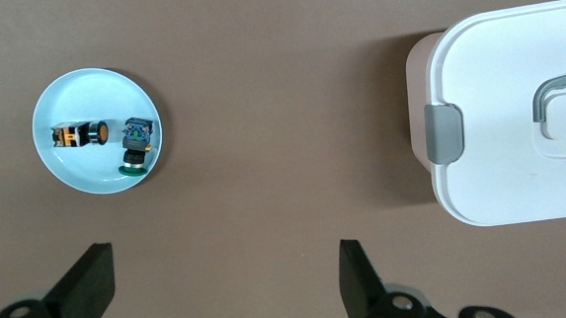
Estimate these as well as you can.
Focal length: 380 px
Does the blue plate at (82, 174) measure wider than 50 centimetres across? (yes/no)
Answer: no
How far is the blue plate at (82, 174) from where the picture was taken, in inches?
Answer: 22.4 inches or so.
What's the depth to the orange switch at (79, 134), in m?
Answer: About 0.520 metres from the camera.
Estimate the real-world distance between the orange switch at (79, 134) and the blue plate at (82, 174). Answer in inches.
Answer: That's roughly 3.2 inches.
